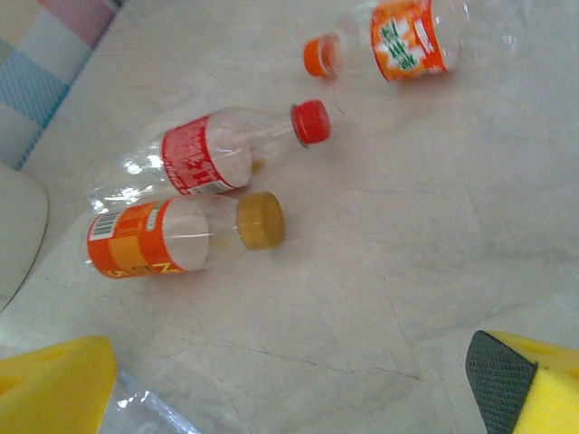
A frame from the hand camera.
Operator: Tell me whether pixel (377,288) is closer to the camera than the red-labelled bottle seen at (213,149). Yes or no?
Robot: yes
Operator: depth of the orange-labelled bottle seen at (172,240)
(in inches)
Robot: 9.9 in
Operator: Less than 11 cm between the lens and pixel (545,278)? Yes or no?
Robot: no
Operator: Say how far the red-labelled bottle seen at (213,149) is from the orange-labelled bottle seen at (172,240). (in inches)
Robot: 2.8 in
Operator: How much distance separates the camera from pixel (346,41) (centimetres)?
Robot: 26.4 cm
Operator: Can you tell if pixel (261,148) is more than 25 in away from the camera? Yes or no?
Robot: no
